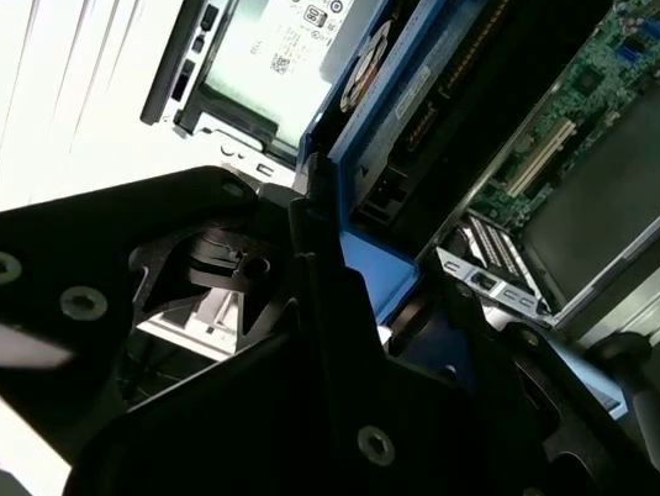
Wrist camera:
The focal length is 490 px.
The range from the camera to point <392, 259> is 13.3 centimetres.
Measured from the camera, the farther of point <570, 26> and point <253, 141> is point <253, 141>.
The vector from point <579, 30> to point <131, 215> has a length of 10.5 centimetres.
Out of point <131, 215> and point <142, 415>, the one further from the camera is point <131, 215>.
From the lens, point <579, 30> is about 11.0 centimetres away.
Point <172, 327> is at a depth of 61.5 centimetres.
